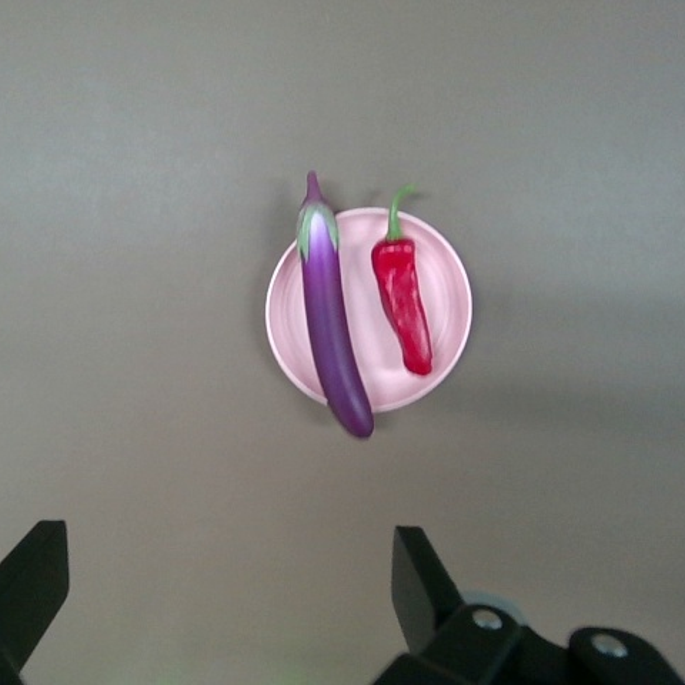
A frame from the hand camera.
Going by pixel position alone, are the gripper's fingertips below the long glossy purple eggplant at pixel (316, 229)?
Yes
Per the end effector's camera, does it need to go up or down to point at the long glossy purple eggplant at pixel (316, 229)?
Up
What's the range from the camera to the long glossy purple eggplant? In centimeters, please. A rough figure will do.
Around 49 cm
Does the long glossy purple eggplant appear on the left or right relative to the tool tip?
Right
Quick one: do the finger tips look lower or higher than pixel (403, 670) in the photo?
Higher
